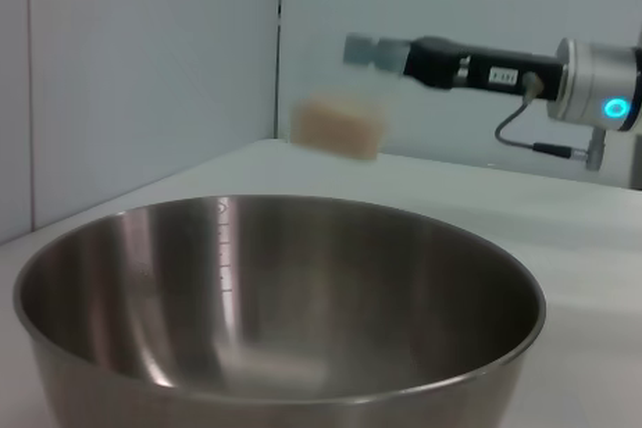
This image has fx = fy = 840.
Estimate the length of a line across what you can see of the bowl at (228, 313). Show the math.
Physical span ≈ 20.9 cm
Edges: (17, 314), (544, 314)
Apparent span = 544 − 17 = 527 px
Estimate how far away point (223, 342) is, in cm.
45.5
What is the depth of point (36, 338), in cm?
31.3
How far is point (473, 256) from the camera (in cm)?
42.6
